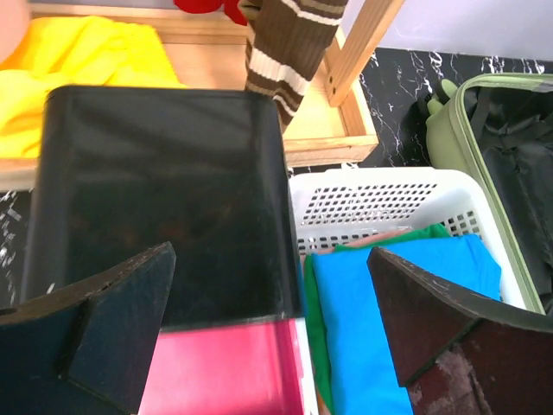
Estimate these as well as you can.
Pushing the blue cloth at x=365, y=388 leftward: does that bring it nearer the image centre?

Yes

The blue cloth at x=365, y=388 sits toward which compass direction, west or east, if this photo was taken with the camera level and looking north?

East

